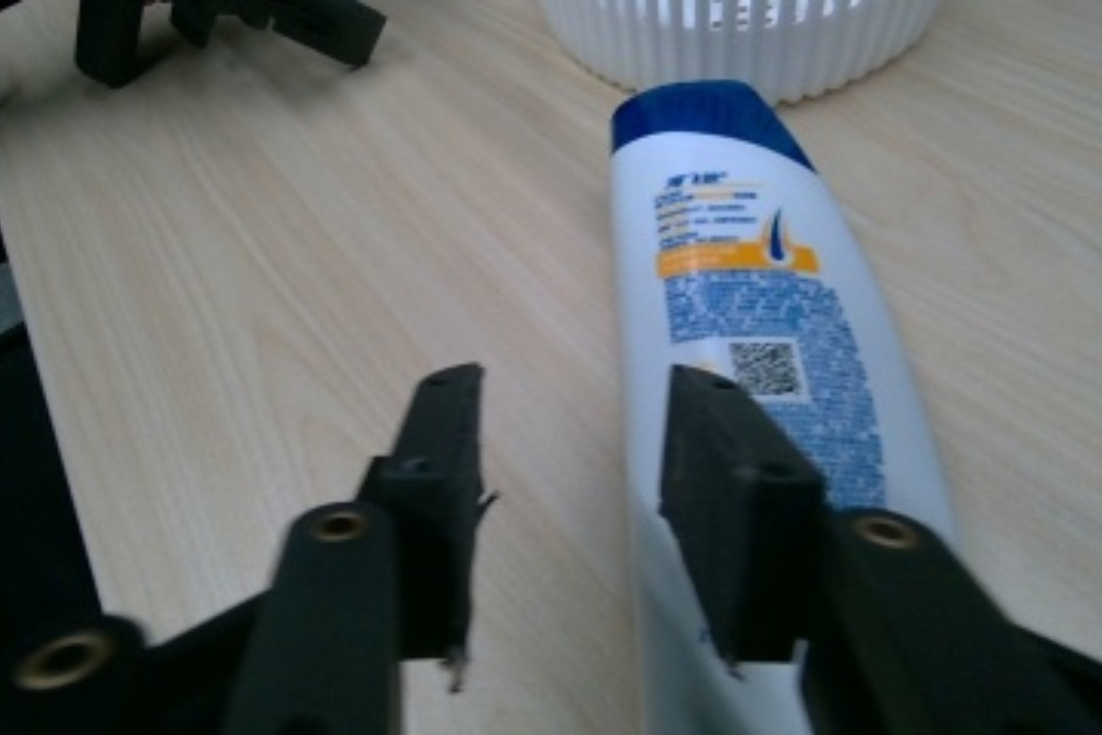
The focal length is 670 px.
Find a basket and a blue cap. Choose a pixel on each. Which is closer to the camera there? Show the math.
Basket: at (797, 47), depth ≈ 19.8 cm
Blue cap: at (717, 108), depth ≈ 17.5 cm
Compare the depths: 17.5 < 19.8
Closer: blue cap
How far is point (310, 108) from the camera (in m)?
0.277
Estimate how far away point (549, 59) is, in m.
0.262
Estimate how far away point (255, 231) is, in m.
0.241
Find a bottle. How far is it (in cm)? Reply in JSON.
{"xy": [754, 304], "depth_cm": 13.9}
